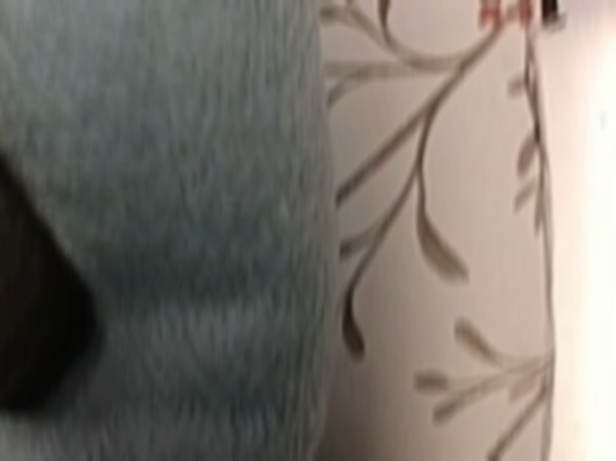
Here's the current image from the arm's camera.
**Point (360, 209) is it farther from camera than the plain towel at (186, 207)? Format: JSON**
{"answer": true}

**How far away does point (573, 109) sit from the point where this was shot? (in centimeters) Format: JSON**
{"answer_cm": 10.2}

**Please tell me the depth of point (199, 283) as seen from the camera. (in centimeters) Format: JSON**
{"answer_cm": 8.3}

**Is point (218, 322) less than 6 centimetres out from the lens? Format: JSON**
{"answer": false}

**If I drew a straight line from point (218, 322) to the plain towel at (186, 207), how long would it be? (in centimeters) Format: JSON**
{"answer_cm": 1.4}

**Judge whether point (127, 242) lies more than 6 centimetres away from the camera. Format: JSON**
{"answer": true}

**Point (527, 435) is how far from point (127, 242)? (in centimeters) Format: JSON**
{"answer_cm": 6.1}

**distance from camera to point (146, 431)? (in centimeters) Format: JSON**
{"answer_cm": 8.0}

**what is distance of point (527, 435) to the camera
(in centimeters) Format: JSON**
{"answer_cm": 9.9}

